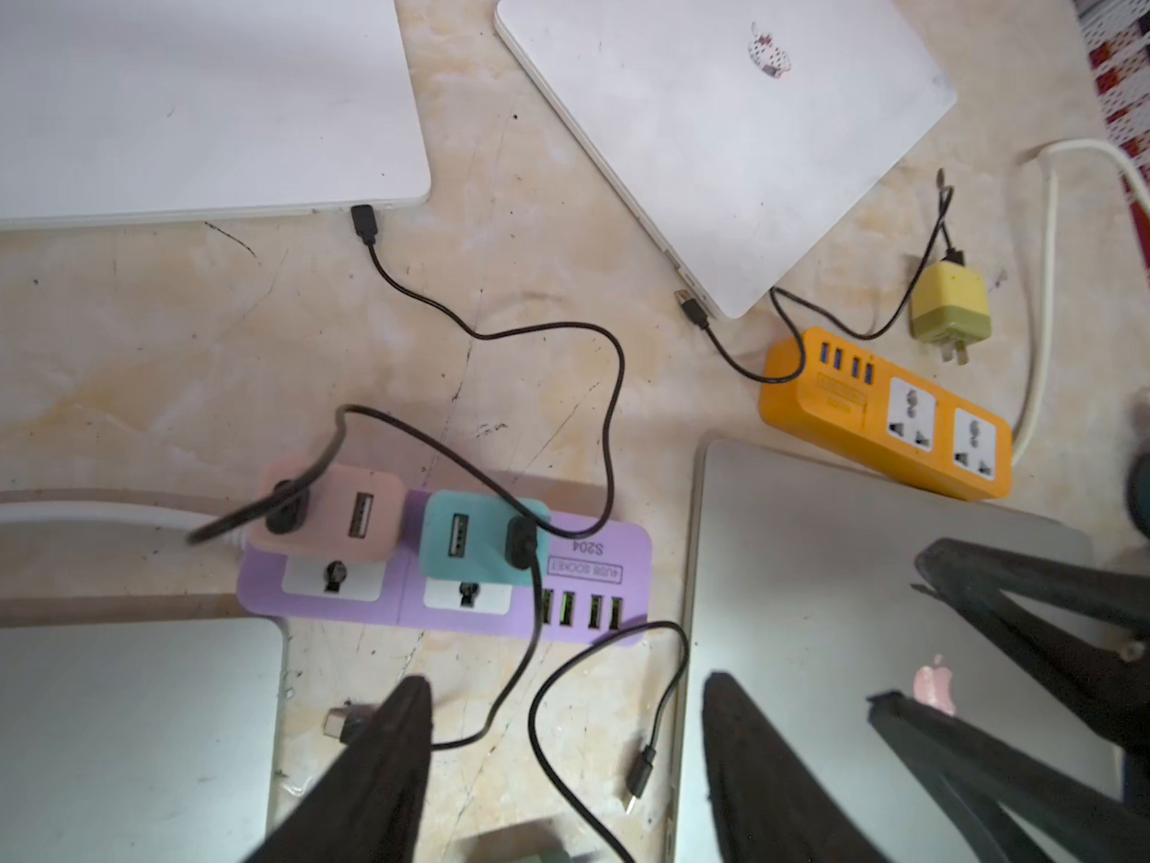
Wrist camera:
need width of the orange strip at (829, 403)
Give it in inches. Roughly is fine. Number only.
2

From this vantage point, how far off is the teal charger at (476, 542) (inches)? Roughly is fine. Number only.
6

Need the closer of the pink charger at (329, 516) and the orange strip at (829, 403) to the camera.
pink charger

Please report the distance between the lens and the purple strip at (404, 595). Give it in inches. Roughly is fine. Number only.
7

